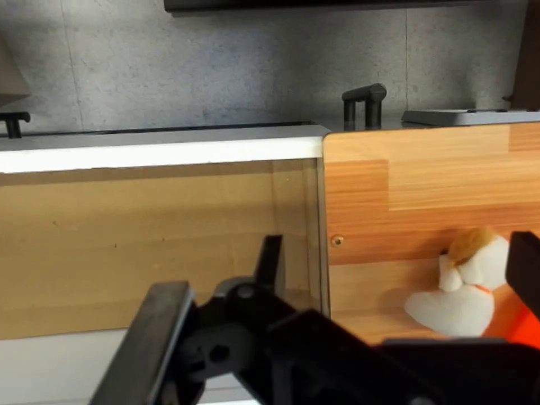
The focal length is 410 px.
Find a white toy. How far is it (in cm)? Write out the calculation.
Pixel: (451, 310)
Edge pixels: (434, 330), (503, 238)
Size in pixels = sqrt((503 - 434)^2 + (330 - 238)^2) = 115 px
Actual size ≈ 6.7 cm
Depth = focal length * actual size / size in pixels = 410 * 6.7 / 115 = 23.9 cm
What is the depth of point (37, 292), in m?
0.34
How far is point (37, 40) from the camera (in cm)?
73.8
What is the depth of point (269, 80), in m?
0.78
